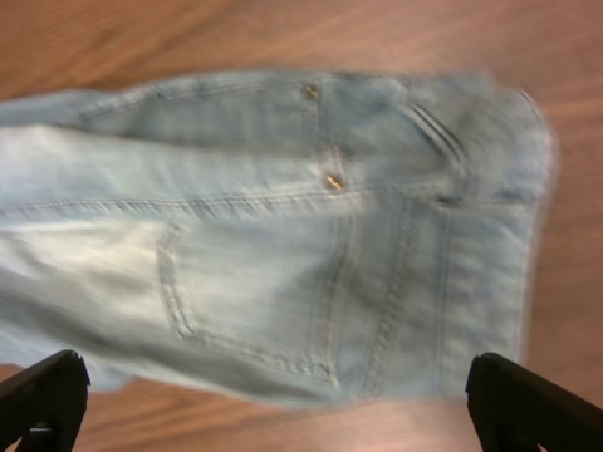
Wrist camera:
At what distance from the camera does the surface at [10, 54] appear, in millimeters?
About 302 mm
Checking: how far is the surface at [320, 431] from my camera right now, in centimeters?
About 29.4 cm
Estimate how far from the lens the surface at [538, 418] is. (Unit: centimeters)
About 7.4 cm
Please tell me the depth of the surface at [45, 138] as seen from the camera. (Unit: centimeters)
About 27.4 cm
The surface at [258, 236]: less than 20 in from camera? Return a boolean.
True
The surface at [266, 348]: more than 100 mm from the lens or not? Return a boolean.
True
